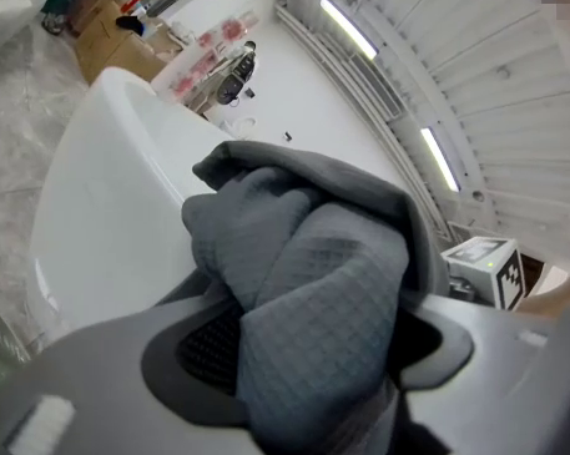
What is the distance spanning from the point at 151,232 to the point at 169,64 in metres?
0.27

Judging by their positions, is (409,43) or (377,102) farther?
(377,102)

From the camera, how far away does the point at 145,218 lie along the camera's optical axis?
0.14m

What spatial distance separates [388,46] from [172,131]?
9.919 feet

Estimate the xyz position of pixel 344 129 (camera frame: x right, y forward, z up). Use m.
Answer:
(1.120, 3.123, 1.865)

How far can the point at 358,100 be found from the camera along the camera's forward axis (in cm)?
268.9

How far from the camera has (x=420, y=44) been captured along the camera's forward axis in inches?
48.04

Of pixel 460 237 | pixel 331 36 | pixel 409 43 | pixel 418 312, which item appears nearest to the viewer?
pixel 418 312

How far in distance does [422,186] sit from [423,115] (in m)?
1.45

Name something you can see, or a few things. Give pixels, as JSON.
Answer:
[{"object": "cloth", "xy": [309, 304]}]

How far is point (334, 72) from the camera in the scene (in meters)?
2.56

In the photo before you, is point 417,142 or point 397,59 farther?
point 417,142

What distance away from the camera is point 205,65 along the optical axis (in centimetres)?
23.3

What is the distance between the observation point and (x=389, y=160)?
10.775 ft

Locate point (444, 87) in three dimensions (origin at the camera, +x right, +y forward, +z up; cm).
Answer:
(197.2, 143.0, 169.3)

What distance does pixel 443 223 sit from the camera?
3.12 metres

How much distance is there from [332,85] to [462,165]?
8.907ft

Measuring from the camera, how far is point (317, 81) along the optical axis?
2.85 meters
